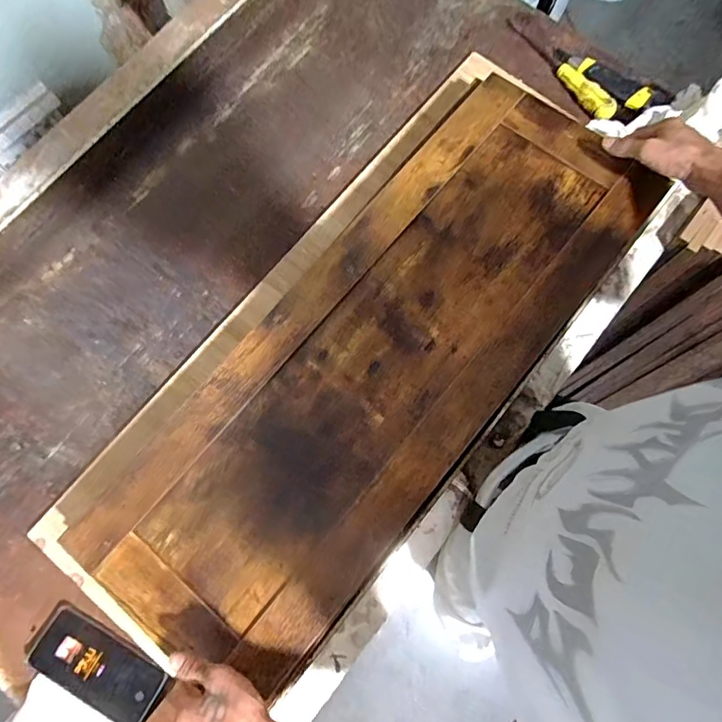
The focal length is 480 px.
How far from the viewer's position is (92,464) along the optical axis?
2.171 ft

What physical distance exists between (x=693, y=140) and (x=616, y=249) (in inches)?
5.54

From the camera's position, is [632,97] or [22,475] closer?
[22,475]

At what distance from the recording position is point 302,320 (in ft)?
2.06

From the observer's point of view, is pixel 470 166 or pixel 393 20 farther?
pixel 393 20

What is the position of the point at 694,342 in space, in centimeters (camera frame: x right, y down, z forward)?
(59.2, -3.1, 87.1)

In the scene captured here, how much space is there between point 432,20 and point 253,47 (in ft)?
1.02

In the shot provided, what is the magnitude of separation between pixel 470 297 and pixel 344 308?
0.541 feet

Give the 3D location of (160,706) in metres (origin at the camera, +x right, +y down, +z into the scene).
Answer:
(-0.251, 0.432, 0.583)

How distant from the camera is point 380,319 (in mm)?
633

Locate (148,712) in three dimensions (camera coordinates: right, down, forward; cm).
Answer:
(-26.5, 43.9, 58.2)

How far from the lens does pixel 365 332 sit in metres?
0.63

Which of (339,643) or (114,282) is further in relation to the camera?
(114,282)

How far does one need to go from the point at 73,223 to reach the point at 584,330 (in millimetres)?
797

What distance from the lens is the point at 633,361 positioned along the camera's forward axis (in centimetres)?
102.0

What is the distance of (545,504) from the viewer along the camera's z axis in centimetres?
34.4

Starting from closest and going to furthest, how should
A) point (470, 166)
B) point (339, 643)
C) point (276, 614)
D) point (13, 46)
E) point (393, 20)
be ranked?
point (276, 614) → point (339, 643) → point (470, 166) → point (393, 20) → point (13, 46)

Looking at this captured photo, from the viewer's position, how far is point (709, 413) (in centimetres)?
28.5

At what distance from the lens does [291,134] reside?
0.79 metres

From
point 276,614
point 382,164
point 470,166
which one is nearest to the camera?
point 276,614

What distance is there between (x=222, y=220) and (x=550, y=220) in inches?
18.89

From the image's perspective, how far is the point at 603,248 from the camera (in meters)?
0.66

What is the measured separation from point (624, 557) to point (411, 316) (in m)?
0.43
